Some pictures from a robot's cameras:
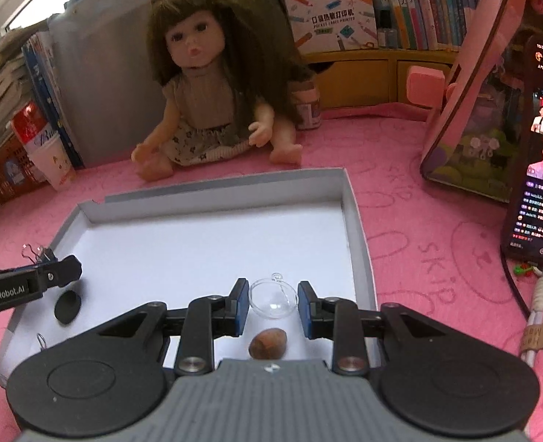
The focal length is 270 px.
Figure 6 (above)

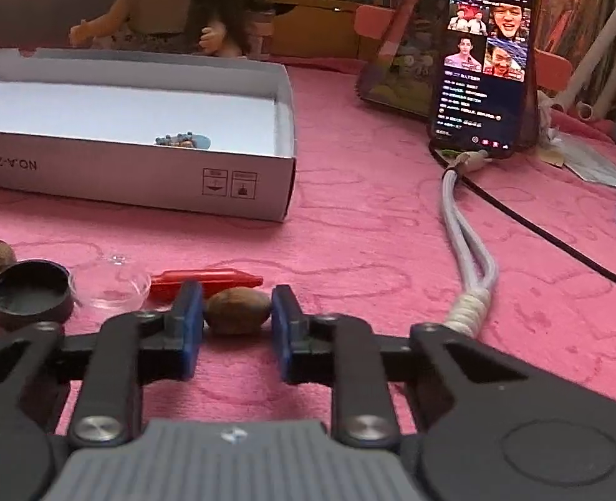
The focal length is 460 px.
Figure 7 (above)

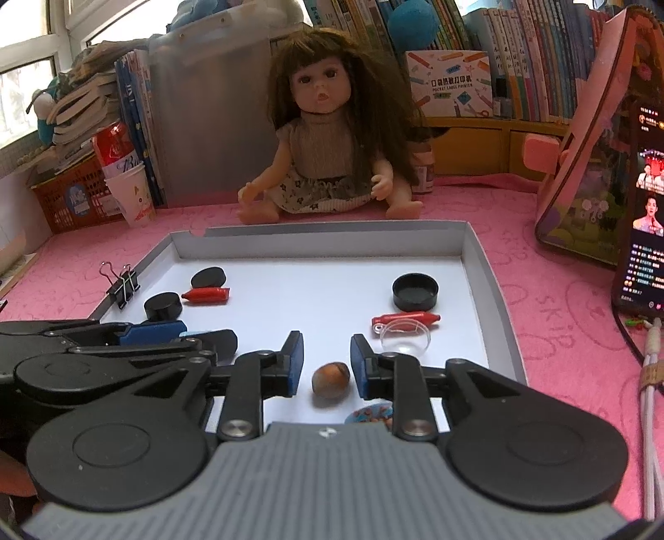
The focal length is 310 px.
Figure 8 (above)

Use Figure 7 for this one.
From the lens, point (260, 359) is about 0.15 m away.
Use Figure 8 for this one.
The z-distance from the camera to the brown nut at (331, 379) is 0.16 m.
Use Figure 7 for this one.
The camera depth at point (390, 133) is 0.39 m.
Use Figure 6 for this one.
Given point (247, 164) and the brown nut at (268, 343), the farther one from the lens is point (247, 164).
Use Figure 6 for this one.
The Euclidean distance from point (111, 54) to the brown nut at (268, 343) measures 0.46 m.
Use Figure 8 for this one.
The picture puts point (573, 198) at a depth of 0.21 m.
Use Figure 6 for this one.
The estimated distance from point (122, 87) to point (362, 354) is 0.47 m.
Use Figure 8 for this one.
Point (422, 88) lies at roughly 0.35 m from the camera.
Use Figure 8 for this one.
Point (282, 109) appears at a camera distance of 0.34 m.
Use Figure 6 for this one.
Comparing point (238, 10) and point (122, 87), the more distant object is point (122, 87).
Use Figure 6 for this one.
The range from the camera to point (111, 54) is 0.32 m.
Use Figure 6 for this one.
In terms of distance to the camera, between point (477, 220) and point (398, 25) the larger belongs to point (398, 25).
